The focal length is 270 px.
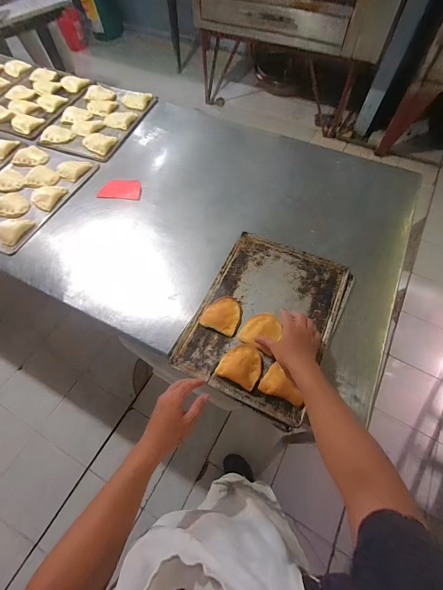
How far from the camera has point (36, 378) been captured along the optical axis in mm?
1408

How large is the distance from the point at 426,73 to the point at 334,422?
2.470 m

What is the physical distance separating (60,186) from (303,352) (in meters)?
0.987

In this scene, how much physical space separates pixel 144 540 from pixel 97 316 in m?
0.509

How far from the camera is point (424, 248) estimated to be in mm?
2032

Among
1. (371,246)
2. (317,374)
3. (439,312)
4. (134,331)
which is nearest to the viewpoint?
(317,374)

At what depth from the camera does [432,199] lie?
6.817 ft

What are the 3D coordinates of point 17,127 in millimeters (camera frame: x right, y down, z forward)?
(-844, -693, 1115)

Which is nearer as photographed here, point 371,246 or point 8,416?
point 371,246

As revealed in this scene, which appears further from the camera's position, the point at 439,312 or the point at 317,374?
the point at 439,312

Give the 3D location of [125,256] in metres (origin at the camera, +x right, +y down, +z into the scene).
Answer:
(-0.292, -0.117, 0.818)

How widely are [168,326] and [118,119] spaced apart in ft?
3.114

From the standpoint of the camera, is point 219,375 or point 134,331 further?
point 134,331

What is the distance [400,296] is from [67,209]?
1.796 meters

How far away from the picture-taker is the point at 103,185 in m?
0.952

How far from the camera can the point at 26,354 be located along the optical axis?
4.729ft

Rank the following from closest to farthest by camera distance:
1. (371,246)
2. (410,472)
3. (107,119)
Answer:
(371,246)
(107,119)
(410,472)

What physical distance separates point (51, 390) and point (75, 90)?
145.1 cm

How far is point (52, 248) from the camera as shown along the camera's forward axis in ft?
2.760

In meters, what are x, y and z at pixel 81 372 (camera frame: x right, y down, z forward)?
(-0.741, 0.414, 1.433)

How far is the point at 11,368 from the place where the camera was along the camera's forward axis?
1.379 meters

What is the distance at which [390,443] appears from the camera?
52.29 inches

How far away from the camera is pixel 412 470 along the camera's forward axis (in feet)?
4.099
